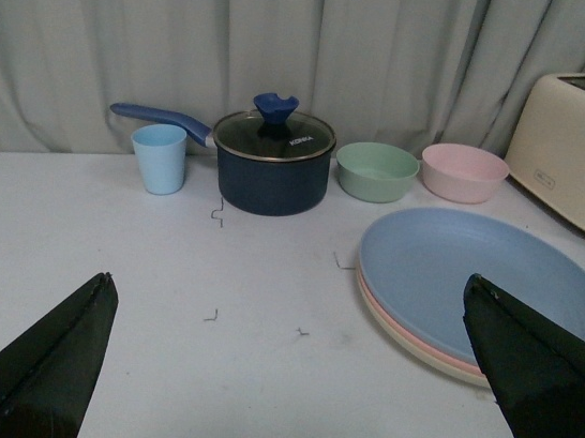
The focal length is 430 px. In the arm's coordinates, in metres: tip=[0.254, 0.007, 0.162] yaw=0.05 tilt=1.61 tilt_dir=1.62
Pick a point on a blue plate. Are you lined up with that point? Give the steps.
Blue plate: at (419, 255)
Spot straight below the gripper: below the image
Offset right in the image ≈ 0.205 m
Offset up in the image ≈ 0.317 m
Image right, in the arm's axes = (cos(yaw), sin(yaw)) = (cos(0.05), sin(0.05)) = (0.999, 0.050)
Image up, in the arm's axes = (-sin(yaw), cos(yaw)) = (-0.050, 0.999)
Move = offset right × image right + offset up × image up = 0.205 × (0.999, 0.050) + 0.317 × (-0.050, 0.999) = (0.189, 0.327) m
New position = tip + move = (0.254, 0.007) + (0.189, 0.327) = (0.443, 0.334) m
Length of the move = √(0.189² + 0.327²) = 0.378 m
Lined up (within 0.02 m)? 0.378 ≥ 0.02, so no
